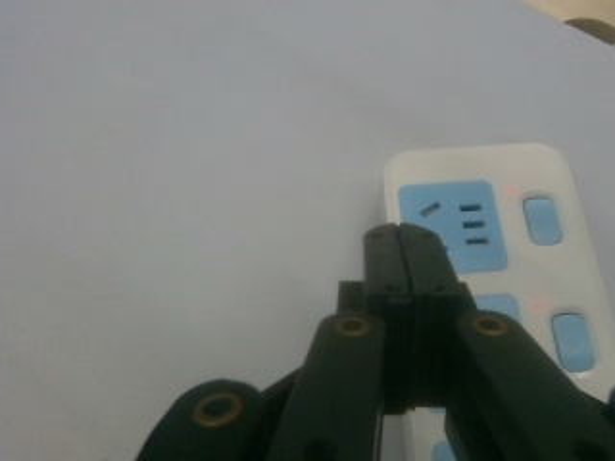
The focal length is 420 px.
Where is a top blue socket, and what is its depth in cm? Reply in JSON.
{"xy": [452, 223], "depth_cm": 14.6}
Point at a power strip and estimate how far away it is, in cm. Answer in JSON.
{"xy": [492, 279], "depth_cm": 14.0}
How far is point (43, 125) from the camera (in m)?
0.190
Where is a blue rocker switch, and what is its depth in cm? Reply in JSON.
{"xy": [541, 219], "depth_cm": 14.8}
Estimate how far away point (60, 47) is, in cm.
20.5
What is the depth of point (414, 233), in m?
0.106
